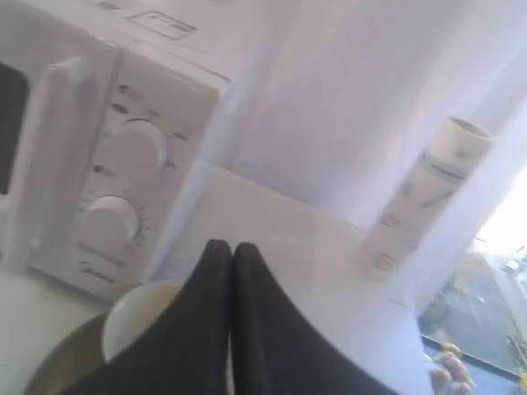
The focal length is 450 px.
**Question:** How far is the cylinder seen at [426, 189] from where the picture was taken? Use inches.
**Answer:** About 24.1 inches.

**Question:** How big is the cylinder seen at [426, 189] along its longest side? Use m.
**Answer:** About 0.261 metres.

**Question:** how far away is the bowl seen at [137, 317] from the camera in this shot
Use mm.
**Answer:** About 426 millimetres.

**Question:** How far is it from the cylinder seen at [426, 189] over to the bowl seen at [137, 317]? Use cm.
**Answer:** About 41.0 centimetres.

